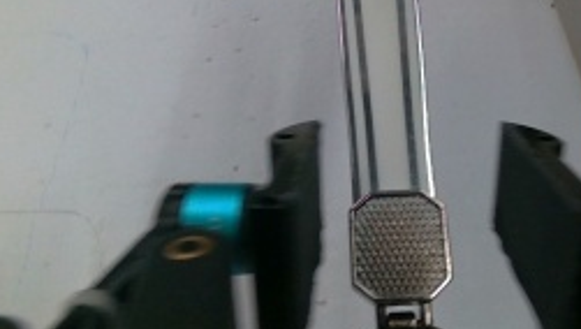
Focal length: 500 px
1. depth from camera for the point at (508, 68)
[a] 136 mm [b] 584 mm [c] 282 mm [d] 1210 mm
c
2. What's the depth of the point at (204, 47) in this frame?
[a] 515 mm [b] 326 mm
b
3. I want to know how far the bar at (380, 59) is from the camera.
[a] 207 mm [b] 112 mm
b
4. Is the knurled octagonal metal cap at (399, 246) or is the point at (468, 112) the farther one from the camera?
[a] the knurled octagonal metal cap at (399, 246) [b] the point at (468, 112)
b
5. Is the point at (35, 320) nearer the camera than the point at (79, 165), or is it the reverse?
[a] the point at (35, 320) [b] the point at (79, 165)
a
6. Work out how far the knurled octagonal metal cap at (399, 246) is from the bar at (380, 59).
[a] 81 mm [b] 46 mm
b
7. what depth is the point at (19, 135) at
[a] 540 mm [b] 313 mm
b
